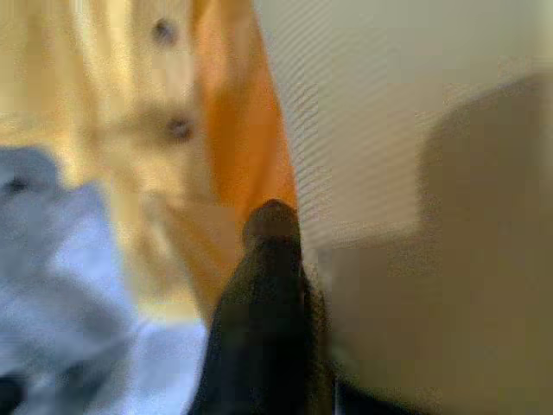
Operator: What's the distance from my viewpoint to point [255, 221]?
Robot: 7.4 cm
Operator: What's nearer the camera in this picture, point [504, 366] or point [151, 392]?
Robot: Point [504, 366]
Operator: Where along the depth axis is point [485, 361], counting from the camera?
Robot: 6.3 cm
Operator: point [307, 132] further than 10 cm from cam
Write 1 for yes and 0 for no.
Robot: 0
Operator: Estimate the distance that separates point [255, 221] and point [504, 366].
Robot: 5.4 cm
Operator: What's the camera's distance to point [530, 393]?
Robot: 6.1 cm
